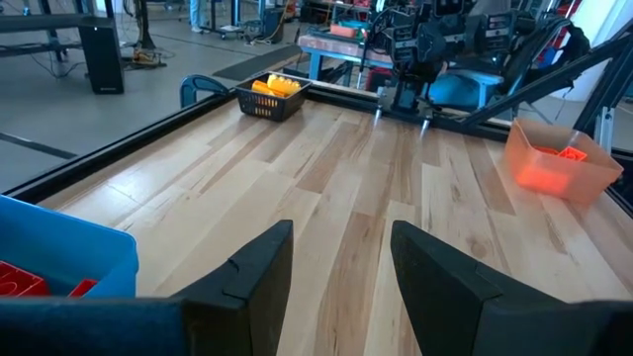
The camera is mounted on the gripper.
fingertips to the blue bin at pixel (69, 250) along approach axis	116 mm
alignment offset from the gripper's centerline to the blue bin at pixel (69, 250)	left: 204 mm and down: 80 mm
